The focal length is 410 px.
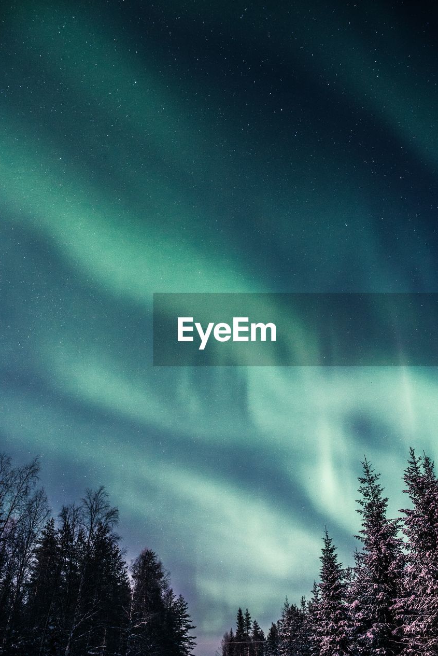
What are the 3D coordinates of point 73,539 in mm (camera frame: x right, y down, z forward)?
(-11254, 16392, 31515)

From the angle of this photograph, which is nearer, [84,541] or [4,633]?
[4,633]

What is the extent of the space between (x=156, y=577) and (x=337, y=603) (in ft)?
80.3

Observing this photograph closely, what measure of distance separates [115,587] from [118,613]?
346cm

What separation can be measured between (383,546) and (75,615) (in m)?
18.6

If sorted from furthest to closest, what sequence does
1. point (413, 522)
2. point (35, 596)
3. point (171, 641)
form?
1. point (171, 641)
2. point (35, 596)
3. point (413, 522)

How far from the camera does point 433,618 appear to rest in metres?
19.5

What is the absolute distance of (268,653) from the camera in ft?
193

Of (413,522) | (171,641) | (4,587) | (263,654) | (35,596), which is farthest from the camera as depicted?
(263,654)

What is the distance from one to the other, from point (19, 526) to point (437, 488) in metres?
27.5

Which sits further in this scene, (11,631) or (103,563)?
(103,563)

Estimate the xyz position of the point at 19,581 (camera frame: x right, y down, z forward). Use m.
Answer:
(-13.45, 17.18, 27.56)

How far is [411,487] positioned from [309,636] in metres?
27.1

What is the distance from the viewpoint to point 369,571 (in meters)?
24.2

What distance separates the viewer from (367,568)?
79.6ft

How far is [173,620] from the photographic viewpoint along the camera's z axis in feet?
151

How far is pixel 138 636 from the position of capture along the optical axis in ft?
90.6

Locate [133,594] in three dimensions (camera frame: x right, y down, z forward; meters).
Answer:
(-8.71, 27.20, 41.51)

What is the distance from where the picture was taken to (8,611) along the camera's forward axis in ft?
88.2

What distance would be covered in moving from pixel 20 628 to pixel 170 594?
99.1ft

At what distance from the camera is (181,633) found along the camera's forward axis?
46900 millimetres

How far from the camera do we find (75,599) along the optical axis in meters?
28.6

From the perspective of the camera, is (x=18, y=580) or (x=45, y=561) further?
(x=45, y=561)
